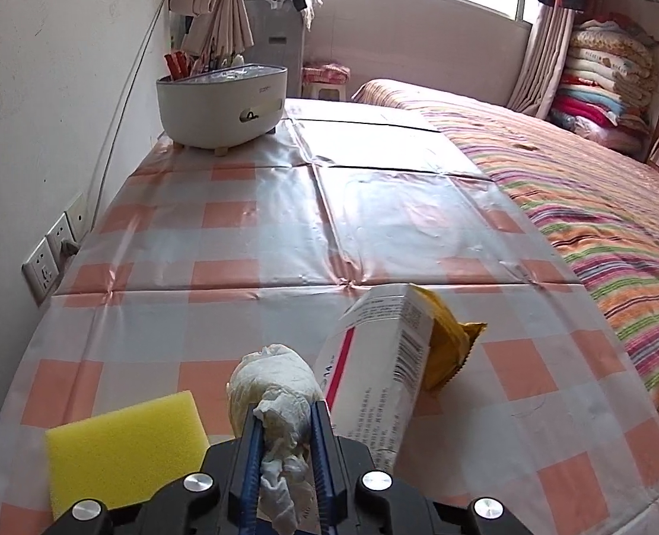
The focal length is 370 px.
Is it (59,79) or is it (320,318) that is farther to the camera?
(59,79)

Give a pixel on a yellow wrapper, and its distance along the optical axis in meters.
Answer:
(450, 342), 0.210 meters

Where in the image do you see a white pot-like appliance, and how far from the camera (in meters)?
(222, 105), 0.459 meters

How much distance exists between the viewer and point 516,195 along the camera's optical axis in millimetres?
559

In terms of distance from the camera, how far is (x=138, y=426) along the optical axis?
0.150 m

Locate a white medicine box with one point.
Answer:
(376, 357)

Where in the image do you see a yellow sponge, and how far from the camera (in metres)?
[121,461], 0.135 metres

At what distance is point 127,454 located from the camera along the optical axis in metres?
0.138

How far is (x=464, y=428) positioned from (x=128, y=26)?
3.827ft

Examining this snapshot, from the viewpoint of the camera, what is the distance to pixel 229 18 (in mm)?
1256

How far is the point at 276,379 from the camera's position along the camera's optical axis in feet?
0.384

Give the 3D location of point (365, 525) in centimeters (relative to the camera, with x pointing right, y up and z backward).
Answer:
(0.9, -5.2, -6.1)

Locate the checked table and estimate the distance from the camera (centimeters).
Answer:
(228,226), 35.5 centimeters

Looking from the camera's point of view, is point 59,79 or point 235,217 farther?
point 59,79

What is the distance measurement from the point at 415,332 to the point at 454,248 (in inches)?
8.52

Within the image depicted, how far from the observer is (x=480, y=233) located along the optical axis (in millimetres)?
409

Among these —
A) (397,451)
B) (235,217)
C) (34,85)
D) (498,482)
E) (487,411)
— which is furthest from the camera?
(34,85)

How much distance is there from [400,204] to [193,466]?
36.7 cm

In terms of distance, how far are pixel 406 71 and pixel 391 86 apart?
140.4 cm

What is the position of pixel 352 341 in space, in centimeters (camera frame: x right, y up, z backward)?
(1.2, -3.7, -18.2)

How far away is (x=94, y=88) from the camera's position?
641 mm

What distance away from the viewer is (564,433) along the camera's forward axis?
0.207 meters

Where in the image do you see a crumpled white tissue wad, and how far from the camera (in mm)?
(275, 387), 113 mm
